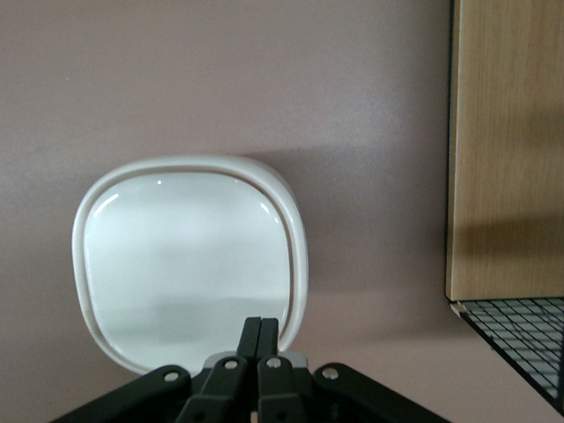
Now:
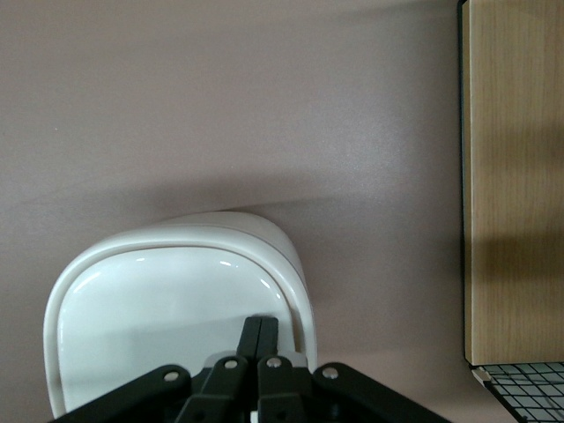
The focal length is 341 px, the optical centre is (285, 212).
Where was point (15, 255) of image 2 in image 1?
[33, 198]
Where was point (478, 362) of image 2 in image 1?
[457, 298]
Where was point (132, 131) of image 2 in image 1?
[139, 81]
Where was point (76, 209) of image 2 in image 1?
[88, 155]
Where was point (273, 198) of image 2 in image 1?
[272, 146]
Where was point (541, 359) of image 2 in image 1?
[513, 296]
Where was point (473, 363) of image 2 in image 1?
[452, 299]
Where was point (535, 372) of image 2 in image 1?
[506, 305]
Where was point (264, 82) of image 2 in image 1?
[264, 33]
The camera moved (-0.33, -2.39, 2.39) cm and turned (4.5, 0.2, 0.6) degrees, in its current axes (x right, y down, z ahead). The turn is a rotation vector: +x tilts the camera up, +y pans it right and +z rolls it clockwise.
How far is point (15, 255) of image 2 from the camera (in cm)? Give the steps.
Match in image 1: (33, 198)
Lens distortion: small
Corrected for the turn = (33, 198) rotated by (-4.5, -0.2, -0.6) degrees = (31, 227)
Shift in y = 227 - 255 = -28 px
Pixels from centre = 227 - 212 = 15 px
Depth = (focal length · move down - pixels from centre · move ahead) / shift = (341 · (-2.39) - 15 · 2.39) / (-28) = (-814.99 - 35.85) / (-28) = -850.84 / (-28) = 30.4 cm
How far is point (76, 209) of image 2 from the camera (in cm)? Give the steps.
Match in image 1: (88, 155)
Lens distortion: small
Corrected for the turn = (88, 155) rotated by (-4.5, -0.2, -0.6) degrees = (88, 184)
Shift in y = 184 - 209 = -25 px
Pixels from centre = 184 - 212 = -28 px
Depth = (focal length · move down - pixels from centre · move ahead) / shift = (341 · (-2.39) - (-28) · 2.39) / (-25) = (-814.99 - (-66.92)) / (-25) = -748.07 / (-25) = 29.9 cm
